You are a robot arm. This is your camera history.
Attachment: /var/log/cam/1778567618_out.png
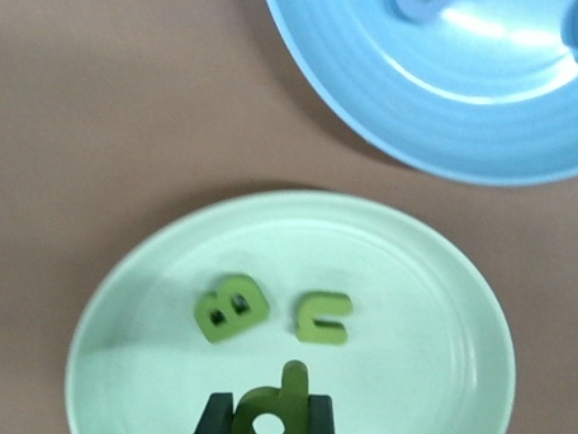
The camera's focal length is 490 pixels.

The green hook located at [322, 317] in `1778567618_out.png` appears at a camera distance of 0.223 m.
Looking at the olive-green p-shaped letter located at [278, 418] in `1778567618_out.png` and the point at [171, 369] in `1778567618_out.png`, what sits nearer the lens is the olive-green p-shaped letter located at [278, 418] in `1778567618_out.png`.
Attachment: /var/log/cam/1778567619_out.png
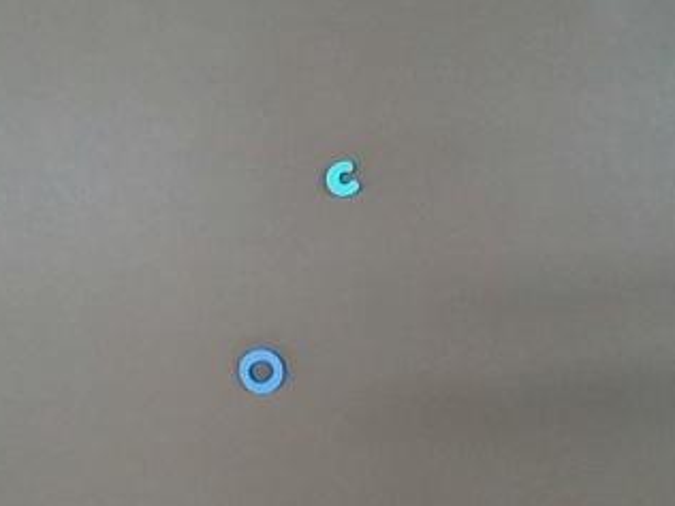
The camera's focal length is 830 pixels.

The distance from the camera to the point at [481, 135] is 0.618 m.
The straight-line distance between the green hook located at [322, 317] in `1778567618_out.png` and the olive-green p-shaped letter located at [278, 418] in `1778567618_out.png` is 0.074 m.
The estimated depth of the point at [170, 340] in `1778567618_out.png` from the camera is 0.217 m.
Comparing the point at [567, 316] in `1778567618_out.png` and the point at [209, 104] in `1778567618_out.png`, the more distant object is the point at [567, 316] in `1778567618_out.png`.
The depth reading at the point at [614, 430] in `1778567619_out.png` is 0.632 m.
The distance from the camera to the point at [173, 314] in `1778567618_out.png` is 0.212 m.
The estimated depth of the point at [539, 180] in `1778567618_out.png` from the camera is 0.192 m.
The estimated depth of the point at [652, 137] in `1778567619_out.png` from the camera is 0.625 m.
